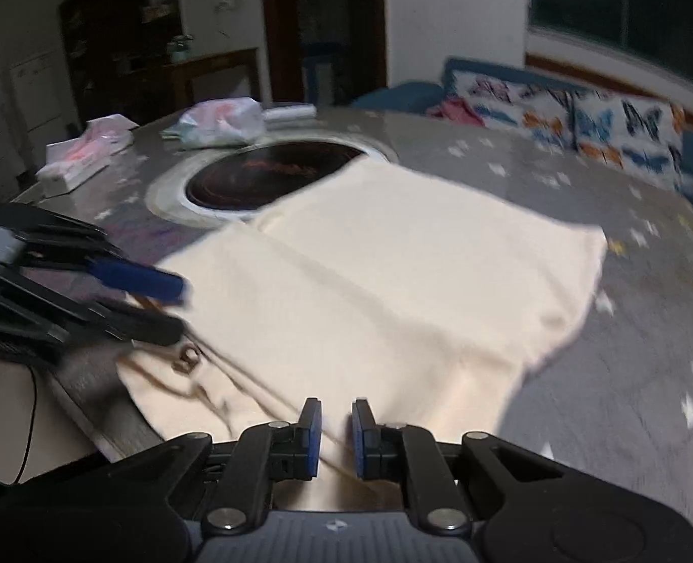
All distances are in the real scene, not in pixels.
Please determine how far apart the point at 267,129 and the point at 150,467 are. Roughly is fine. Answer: Best guess: 62cm.
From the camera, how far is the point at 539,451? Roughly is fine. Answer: Its depth is about 15cm.
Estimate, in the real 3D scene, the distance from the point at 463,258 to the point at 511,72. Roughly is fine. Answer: I'd say 177cm.
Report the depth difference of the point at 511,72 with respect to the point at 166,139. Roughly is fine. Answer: The point at 511,72 sits 89cm further back.
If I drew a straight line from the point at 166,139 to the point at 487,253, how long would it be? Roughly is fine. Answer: I'd say 63cm.
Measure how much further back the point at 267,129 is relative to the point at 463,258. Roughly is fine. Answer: That's about 33cm.
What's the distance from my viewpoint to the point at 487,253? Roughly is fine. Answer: Close to 27cm.
